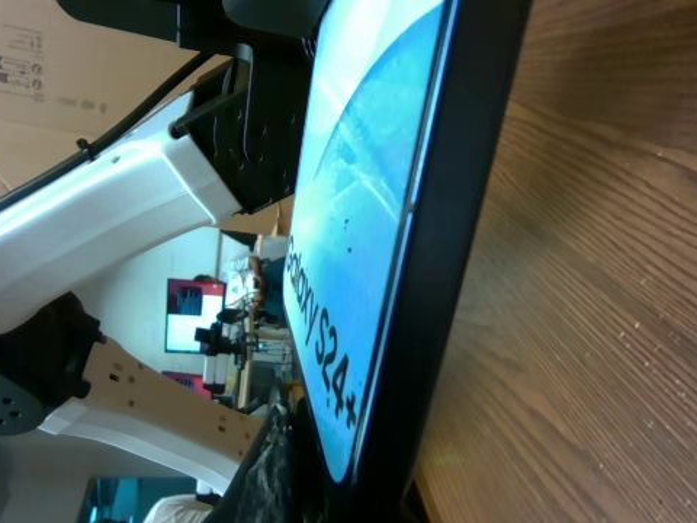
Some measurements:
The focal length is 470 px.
From this vantage point, how far off is pixel (174, 55)?

77.5 cm

If you measured from the camera, would pixel (109, 488) or pixel (118, 138) be closer?

pixel (118, 138)

Is pixel (690, 38) farther from the camera than pixel (371, 35)? Reply YES or NO.

YES

